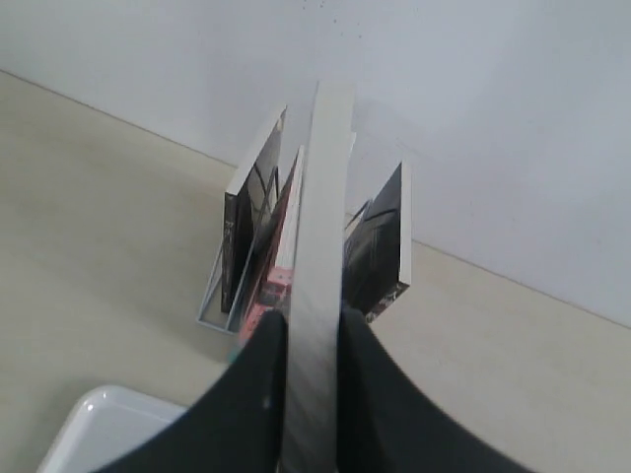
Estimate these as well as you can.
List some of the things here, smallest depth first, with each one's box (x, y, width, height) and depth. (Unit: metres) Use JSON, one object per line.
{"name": "white plastic tray", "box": [37, 385, 147, 88], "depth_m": 0.467}
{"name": "metal book rack", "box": [196, 167, 83, 168], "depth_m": 0.559}

